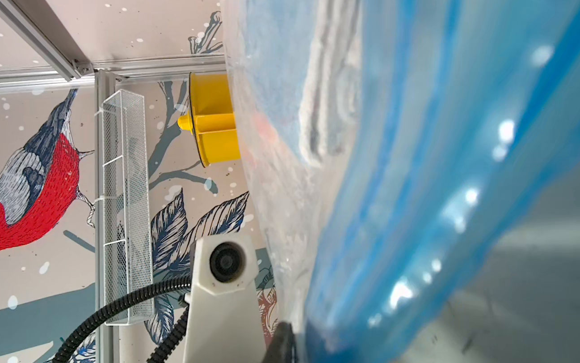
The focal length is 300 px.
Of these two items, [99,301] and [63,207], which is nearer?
[99,301]

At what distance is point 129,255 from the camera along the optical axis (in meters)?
0.654

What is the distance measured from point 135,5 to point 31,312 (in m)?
0.631

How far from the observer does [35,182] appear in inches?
28.47

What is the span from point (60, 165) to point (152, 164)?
0.197 m

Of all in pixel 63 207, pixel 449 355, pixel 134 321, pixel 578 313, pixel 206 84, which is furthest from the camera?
pixel 63 207

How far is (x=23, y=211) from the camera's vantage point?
0.710 meters

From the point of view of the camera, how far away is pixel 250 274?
0.190 m

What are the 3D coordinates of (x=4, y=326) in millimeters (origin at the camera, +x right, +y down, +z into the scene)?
(-577, 272, 667)

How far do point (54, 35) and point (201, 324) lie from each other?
0.736 metres

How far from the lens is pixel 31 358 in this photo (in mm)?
661

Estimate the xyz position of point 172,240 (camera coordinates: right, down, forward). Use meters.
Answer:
(-0.273, 0.127, 0.733)

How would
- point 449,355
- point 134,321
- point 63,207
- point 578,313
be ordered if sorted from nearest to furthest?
point 578,313 < point 449,355 < point 134,321 < point 63,207

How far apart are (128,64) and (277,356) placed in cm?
85.1

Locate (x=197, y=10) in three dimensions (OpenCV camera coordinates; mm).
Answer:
(-198, -347, 650)

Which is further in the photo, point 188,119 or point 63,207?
point 63,207

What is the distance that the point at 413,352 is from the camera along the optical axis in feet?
0.383

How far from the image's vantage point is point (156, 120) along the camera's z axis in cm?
78.1

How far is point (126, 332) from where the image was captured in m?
0.676

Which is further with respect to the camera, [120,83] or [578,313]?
[120,83]

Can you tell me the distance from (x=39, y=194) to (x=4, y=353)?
0.300m

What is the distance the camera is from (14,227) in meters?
0.702

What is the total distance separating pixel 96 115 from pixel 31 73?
19.5 centimetres
